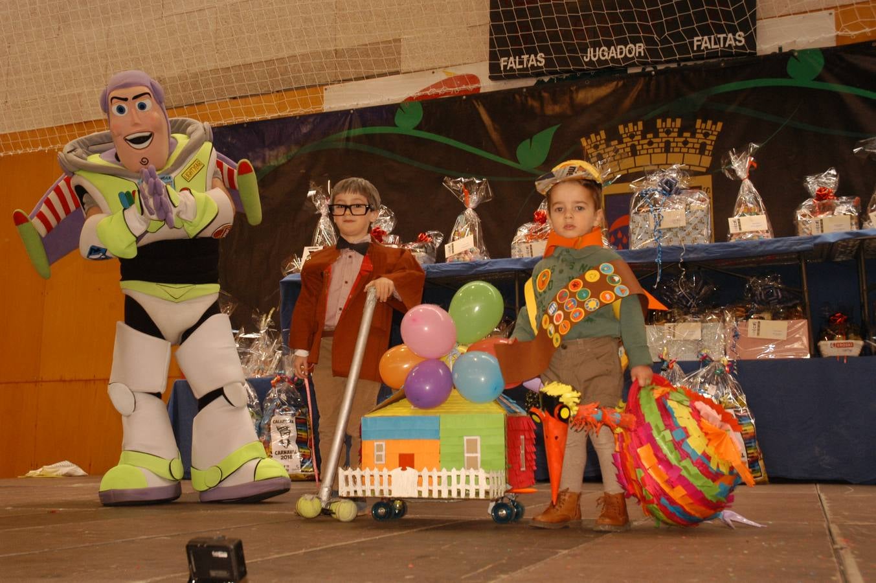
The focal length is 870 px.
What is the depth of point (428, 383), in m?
2.59
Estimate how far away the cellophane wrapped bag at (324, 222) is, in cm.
524.6
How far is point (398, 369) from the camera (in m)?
2.86
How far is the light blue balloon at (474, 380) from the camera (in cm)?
258.0
